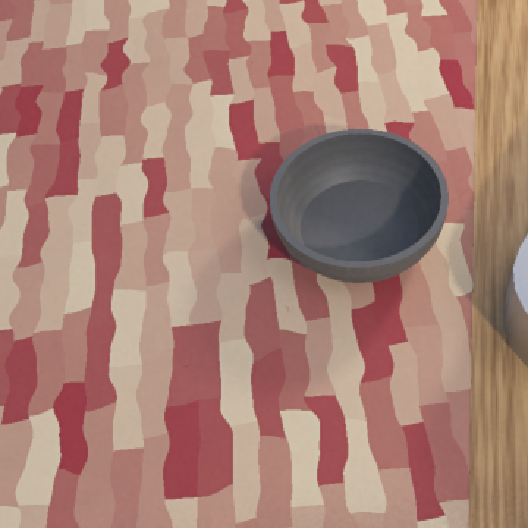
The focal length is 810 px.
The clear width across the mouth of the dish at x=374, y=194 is 7.3 cm.
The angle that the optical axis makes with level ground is 55°.
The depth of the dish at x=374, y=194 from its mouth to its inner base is 2.3 cm.
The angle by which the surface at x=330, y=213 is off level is 0°.
